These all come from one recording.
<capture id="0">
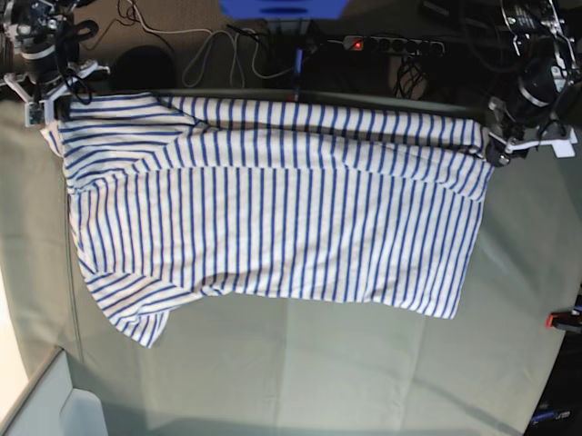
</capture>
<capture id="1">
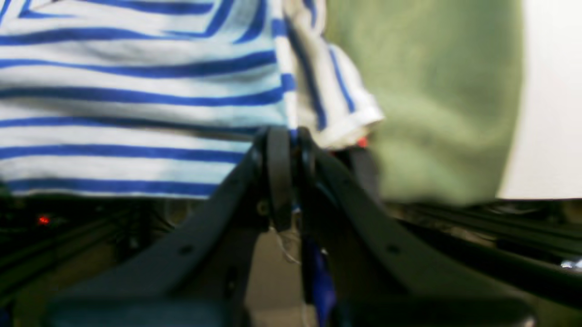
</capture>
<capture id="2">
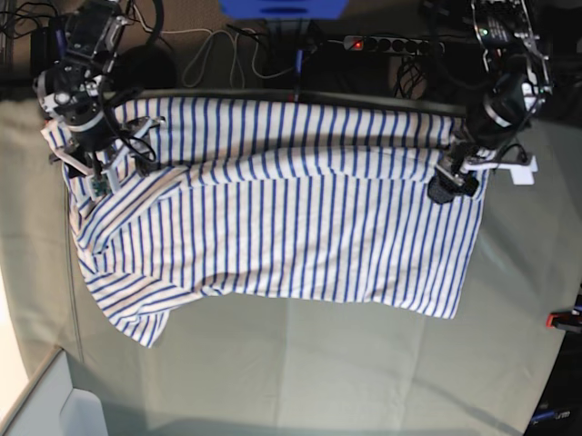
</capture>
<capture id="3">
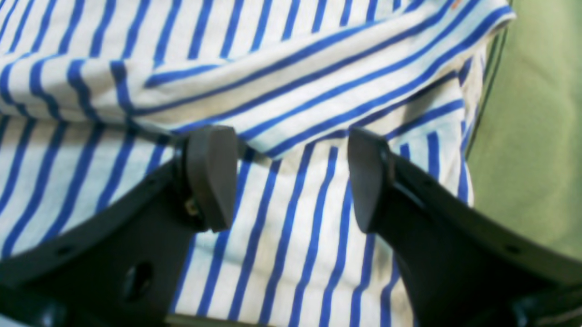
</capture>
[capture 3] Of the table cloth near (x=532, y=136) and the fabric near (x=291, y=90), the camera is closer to the fabric.
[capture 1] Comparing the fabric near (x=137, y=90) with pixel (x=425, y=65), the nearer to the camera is the fabric near (x=137, y=90).
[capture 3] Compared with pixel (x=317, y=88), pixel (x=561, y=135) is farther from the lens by 52 mm.
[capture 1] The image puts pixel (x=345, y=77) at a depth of 142 mm.
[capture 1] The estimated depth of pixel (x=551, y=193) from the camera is 230 mm.
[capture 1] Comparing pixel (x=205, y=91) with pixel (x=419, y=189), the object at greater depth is pixel (x=419, y=189).
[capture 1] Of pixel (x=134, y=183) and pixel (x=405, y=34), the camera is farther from pixel (x=405, y=34).
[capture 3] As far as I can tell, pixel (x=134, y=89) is 128 mm from the camera.
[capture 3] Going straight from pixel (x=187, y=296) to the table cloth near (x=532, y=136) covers 279 mm.
